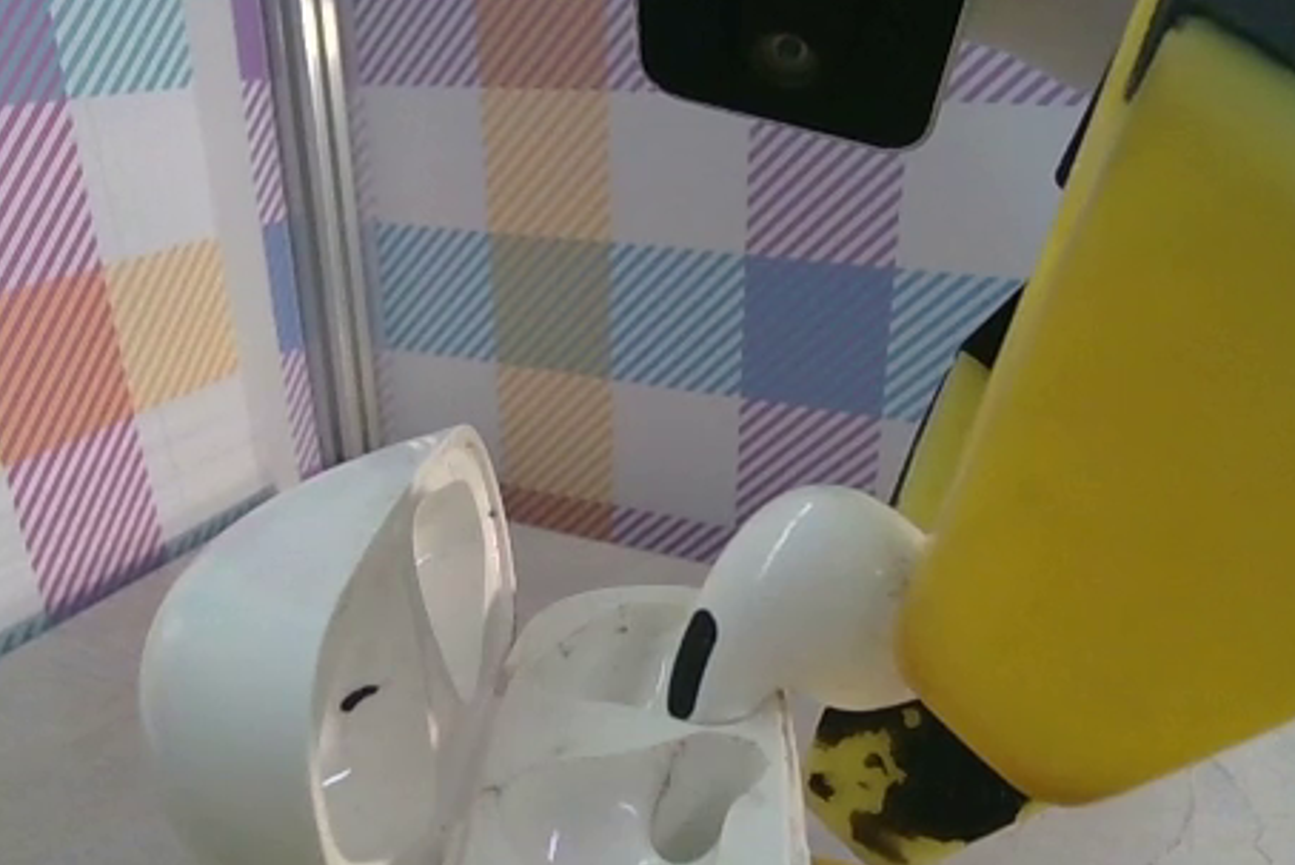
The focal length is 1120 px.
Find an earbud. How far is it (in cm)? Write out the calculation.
Pixel: (802, 592)
Edges: (790, 689), (805, 490)
Size in the image = √((805 - 790)² + (689 - 490)²) = 200 px
Actual size ≈ 1.3 cm
Distance = focal length × actual size / size in the image = 1120 × 1.3 / 200 = 7.3 cm
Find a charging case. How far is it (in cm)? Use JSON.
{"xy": [383, 763], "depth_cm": 6.5}
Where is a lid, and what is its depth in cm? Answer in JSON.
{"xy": [326, 649], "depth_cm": 5.7}
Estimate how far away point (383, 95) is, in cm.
71.9
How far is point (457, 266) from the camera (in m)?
0.744
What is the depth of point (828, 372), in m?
0.658
